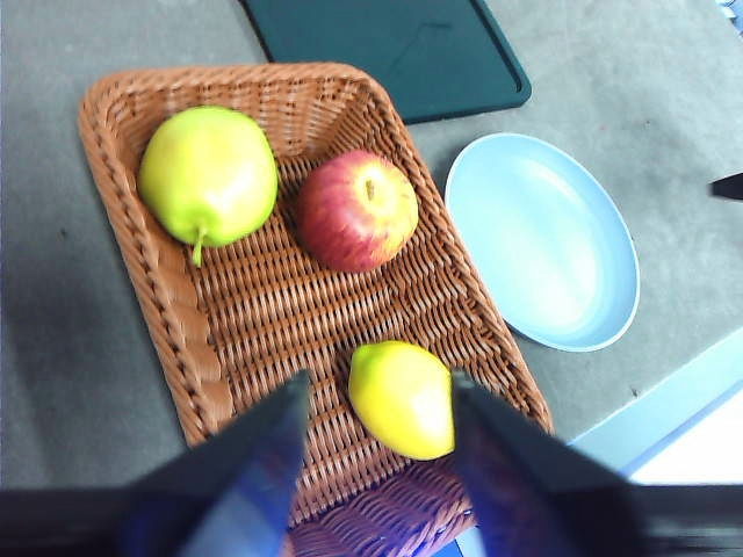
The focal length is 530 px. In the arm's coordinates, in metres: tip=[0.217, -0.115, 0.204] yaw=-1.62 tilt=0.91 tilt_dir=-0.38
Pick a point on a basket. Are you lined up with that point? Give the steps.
Basket: pixel (174, 313)
Where the gripper would land if lowered straight down: (242, 481)
Offset right in the picture ≈ -0.051 m
Offset up in the picture ≈ 0.066 m
Picture right, in the arm's axes = (cos(yaw), sin(yaw)) = (cos(-1.62), sin(-1.62)) = (-0.049, -0.999)
Picture up, in the arm's axes = (-sin(yaw), cos(yaw)) = (0.999, -0.049)
Move = offset right × picture right + offset up × picture up = -0.051 × (-0.049, -0.999) + 0.066 × (0.999, -0.049) = (0.068, 0.048) m
Goal = tip + move = (0.217, -0.115) + (0.068, 0.048) = (0.285, -0.067) m
Distance to move = √(0.068² + 0.048²) = 0.083 m
Lined up (within 0.02 m)? 0.083 ≥ 0.02, so no
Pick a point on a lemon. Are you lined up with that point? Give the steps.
Lemon: pixel (401, 398)
Where the gripper would land if lowered straight down: (242, 481)
Offset right in the picture ≈ 0.069 m
Offset up in the picture ≈ 0.036 m
Picture right, in the arm's axes = (cos(yaw), sin(yaw)) = (cos(-1.62), sin(-1.62)) = (-0.049, -0.999)
Picture up, in the arm's axes = (-sin(yaw), cos(yaw)) = (0.999, -0.049)
Move = offset right × picture right + offset up × picture up = 0.069 × (-0.049, -0.999) + 0.036 × (0.999, -0.049) = (0.033, -0.071) m
Goal = tip + move = (0.217, -0.115) + (0.033, -0.071) = (0.250, -0.186) m
Distance to move = √(0.033² + (-0.071)²) = 0.078 m
Lined up (within 0.02 m)? 0.078 ≥ 0.02, so no
